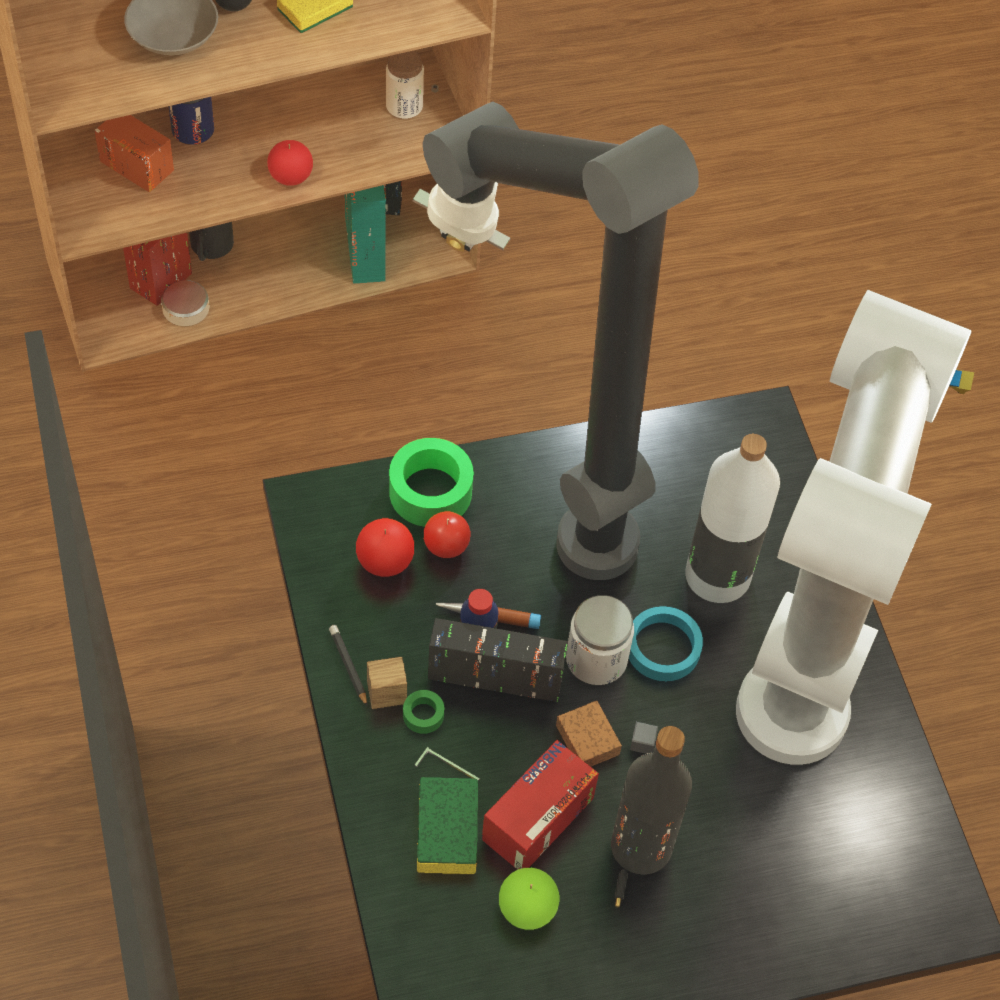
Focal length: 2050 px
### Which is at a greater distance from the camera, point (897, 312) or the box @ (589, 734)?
The more distant is the box @ (589, 734).

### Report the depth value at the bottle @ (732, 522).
Somewhere near 8.3 ft.

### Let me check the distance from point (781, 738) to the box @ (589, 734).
That's roughly 0.8 ft.

